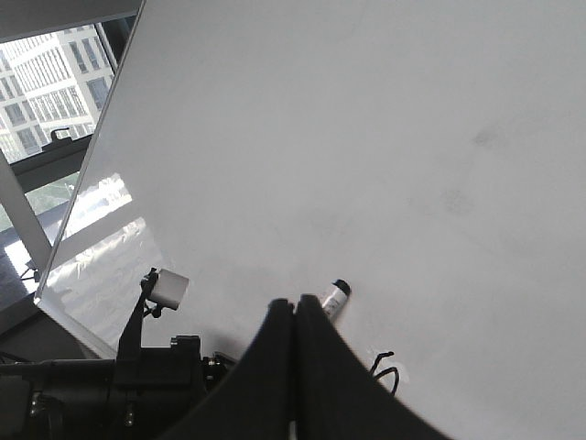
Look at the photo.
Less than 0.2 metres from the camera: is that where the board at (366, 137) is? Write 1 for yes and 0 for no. 0
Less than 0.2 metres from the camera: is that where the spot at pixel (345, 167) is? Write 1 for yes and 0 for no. 0
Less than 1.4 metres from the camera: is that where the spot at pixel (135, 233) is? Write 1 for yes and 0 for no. 1
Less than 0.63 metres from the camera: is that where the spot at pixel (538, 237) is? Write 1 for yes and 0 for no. 1
